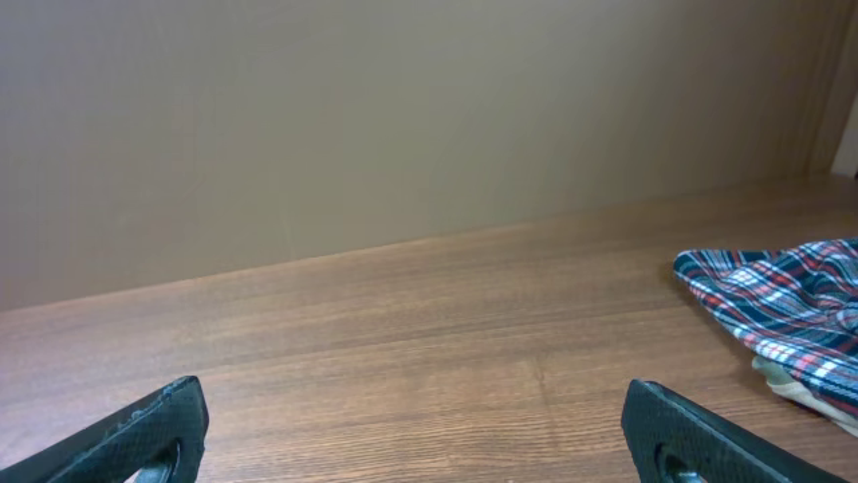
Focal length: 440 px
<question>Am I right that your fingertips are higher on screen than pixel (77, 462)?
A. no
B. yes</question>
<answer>B</answer>
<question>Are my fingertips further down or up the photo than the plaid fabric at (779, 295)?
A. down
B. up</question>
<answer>A</answer>
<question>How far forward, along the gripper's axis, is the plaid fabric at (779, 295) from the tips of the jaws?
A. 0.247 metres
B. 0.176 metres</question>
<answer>A</answer>
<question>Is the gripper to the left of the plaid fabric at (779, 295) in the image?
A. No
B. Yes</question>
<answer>B</answer>
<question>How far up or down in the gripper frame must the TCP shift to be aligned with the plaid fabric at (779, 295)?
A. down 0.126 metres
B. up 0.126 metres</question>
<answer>A</answer>
